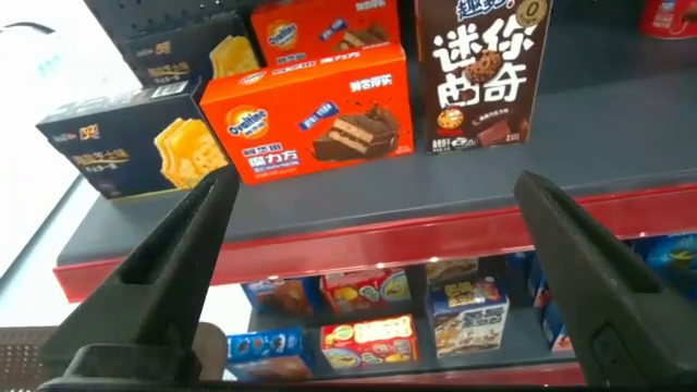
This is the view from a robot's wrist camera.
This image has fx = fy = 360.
[request] Would the brown cookie box at pixel (482, 44) have to move leftward in the picture to reach its centre?
Options: no | yes
[reply] yes
[request] Where would you grab the brown cookie box at pixel (482, 44), its right or left side, to pull it in toward the middle of the image?
Options: right | left
[reply] left
